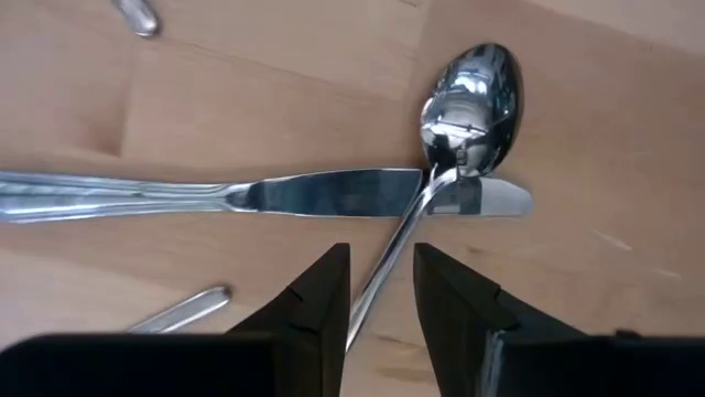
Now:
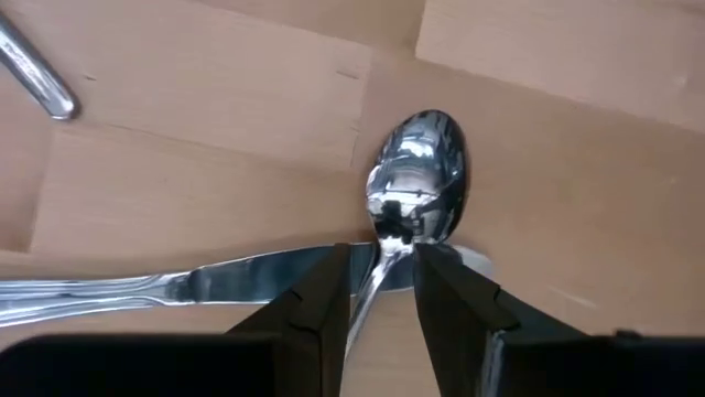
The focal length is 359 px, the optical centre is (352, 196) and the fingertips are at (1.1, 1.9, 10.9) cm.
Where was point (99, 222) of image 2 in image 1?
[176, 132]
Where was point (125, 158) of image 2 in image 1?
[199, 75]
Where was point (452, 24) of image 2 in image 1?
out of view
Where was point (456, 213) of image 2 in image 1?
[503, 150]
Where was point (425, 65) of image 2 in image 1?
out of view
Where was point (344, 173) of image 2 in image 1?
[399, 102]
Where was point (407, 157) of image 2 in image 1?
[460, 92]
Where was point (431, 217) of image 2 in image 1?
[477, 152]
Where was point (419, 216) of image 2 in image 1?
[466, 149]
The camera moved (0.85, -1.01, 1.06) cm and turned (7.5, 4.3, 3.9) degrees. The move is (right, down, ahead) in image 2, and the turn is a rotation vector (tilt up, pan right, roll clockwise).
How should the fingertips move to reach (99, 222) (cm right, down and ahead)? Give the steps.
In image 1: (176, 132)
Lens distortion: small
Without the rotation = (176, 132) rotated by (-7.5, -4.3, -3.9) degrees = (141, 191)
Parallax in x = 141 - 99 = 42 px
Pixels from centre = 141 - 352 = -211 px
Depth = (focal length × move right - pixels from centre × move ahead) / parallax = (359 × 0.85 - (-211) × 1.06) / 42 = (305.15 - (-223.66)) / 42 = 528.81 / 42 = 12.6 cm
Right of the camera = (x - centre x) × depth / focal length = (99 - 352) × 12.6 / 359 = -8.9 cm
Down from the camera = (y - centre y) × depth / focal length = (222 - 196) × 12.6 / 359 = 0.9 cm
Offset = (right, down, depth) - fingertips = (-8.9, 0.9, 12.6) - (1.1, 1.9, 10.9) = (-10.0, -1.0, 1.7) cm
Would the fingertips close on that exact spot? no
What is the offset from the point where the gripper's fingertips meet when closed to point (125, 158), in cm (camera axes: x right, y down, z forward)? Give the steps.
In image 1: (199, 75)
Lens distortion: small
Without the rotation = (199, 75) rotated by (-7.5, -4.3, -3.9) degrees = (165, 133)
Parallax in x = 165 - 125 = 40 px
Pixels from centre = 165 - 352 = -187 px
Depth = (focal length × move right - pixels from centre × move ahead) / parallax = (359 × 0.85 - (-187) × 1.06) / 40 = (305.15 - (-198.22)) / 40 = 503.37 / 40 = 12.6 cm
Right of the camera = (x - centre x) × depth / focal length = (125 - 352) × 12.6 / 359 = -8.0 cm
Down from the camera = (y - centre y) × depth / focal length = (158 - 196) × 12.6 / 359 = -1.3 cm
Offset = (right, down, depth) - fingertips = (-8.0, -1.3, 12.6) - (1.1, 1.9, 10.9) = (-9.1, -3.2, 1.7) cm
Would the fingertips close on that exact spot? no
